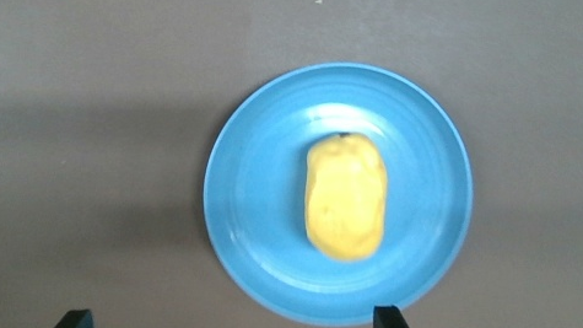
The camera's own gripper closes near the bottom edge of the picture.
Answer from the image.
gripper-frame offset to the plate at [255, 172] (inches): right: 0.2 / up: 0.6 / forward: 7.8
